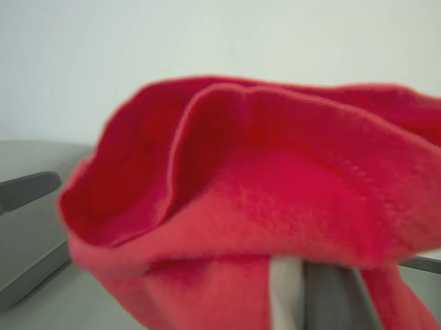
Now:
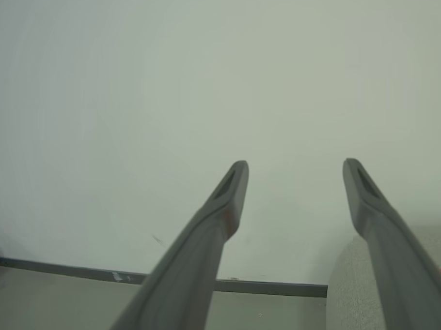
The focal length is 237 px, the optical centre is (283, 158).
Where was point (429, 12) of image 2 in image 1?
out of view
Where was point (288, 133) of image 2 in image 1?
out of view
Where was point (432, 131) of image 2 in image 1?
out of view
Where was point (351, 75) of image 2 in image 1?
out of view
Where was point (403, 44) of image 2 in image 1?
out of view
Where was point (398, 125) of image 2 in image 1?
out of view
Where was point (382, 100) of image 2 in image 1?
out of view
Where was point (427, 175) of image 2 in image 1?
out of view
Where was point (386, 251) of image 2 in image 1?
on the gripper
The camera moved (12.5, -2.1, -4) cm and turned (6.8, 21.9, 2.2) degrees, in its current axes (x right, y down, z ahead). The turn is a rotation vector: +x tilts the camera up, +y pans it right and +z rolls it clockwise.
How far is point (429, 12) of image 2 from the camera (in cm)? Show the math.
In image 1: out of view, so can't triangulate
Estimated depth ≈ 34.6 cm
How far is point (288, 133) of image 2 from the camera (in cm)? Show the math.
In image 1: out of view, so can't triangulate
Estimated depth ≈ 46.1 cm
